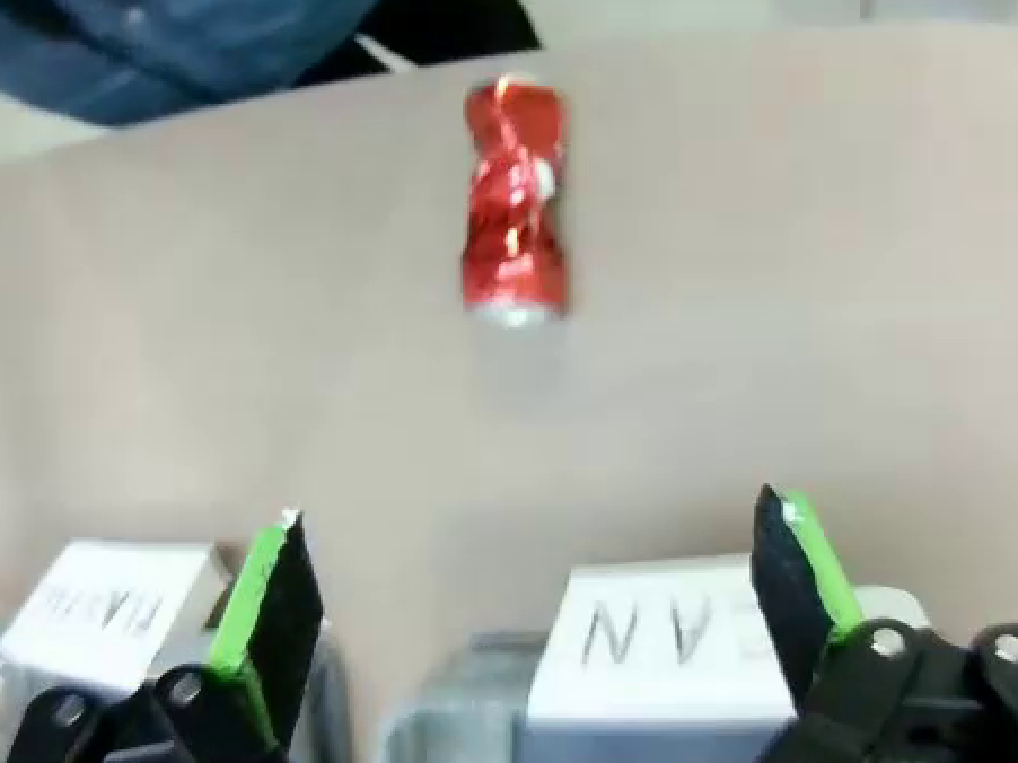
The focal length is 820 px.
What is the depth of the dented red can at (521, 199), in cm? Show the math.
Physical size ≈ 4.5 cm
Edges: (467, 200), (553, 199)
Size in pixels = sqrt((553 - 467)^2 + (200 - 199)^2) = 86 px
Depth = focal length * physical size / size in pixels = 820 * 4.5 / 86 = 42.9 cm
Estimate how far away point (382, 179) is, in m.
0.493
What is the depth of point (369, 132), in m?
0.501
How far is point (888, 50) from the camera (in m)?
0.416
